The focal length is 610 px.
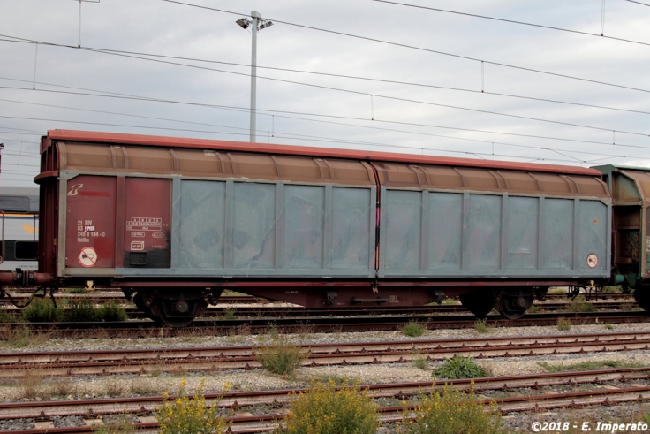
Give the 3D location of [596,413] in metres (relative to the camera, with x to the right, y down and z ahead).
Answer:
(3.35, 2.42, 7.56)

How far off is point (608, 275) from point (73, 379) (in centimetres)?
1270

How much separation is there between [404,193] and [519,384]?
5.66 metres

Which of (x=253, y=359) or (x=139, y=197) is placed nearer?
(x=253, y=359)

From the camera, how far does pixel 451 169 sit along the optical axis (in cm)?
1422

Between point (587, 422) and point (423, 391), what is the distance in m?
2.05

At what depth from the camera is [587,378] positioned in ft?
30.1

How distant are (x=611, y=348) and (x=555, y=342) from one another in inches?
40.0

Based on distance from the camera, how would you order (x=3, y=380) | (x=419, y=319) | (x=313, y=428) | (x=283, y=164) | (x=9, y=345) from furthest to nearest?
1. (x=419, y=319)
2. (x=283, y=164)
3. (x=9, y=345)
4. (x=3, y=380)
5. (x=313, y=428)

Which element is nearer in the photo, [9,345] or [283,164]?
[9,345]

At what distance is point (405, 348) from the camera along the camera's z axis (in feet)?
36.6

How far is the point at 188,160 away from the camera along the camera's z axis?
39.4 ft

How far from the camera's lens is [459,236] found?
548 inches

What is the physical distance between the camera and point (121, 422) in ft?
20.2

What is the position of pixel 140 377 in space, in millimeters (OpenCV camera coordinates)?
(-2558, 2233, 8408)

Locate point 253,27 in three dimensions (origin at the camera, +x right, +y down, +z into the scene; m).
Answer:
(-2.56, -6.80, 21.99)

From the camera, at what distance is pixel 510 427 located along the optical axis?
274 inches

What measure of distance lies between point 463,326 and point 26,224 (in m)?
14.9

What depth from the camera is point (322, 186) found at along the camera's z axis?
41.9ft

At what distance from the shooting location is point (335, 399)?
5955 mm

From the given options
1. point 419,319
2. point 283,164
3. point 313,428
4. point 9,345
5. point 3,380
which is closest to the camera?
point 313,428

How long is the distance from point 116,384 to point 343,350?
4.44m
